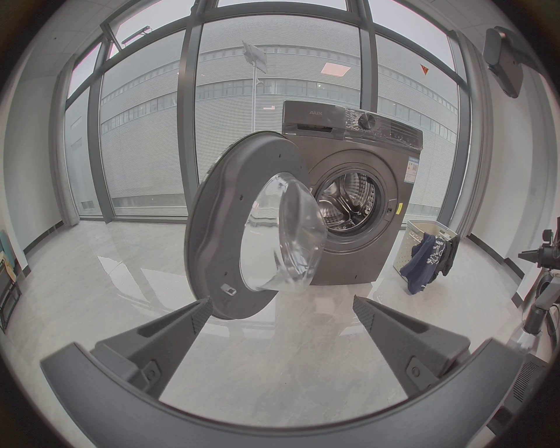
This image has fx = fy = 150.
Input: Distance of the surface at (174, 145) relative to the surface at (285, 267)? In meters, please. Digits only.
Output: 1.497
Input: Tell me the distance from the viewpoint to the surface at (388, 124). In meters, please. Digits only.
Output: 0.423
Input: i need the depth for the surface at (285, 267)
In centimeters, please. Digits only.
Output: 25.6
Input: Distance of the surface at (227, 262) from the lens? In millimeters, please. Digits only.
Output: 230
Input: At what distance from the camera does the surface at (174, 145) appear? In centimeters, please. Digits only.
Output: 110.7
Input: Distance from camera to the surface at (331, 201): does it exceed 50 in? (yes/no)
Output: no
